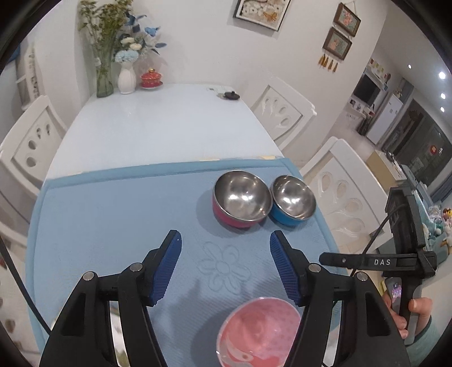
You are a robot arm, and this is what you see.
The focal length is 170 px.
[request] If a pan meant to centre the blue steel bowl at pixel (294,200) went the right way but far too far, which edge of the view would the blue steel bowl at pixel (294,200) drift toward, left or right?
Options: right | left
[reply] left
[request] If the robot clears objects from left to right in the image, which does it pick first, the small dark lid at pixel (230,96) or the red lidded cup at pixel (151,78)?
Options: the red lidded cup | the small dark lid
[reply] the red lidded cup
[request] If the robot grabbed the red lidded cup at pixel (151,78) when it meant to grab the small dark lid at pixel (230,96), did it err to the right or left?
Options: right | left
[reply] left
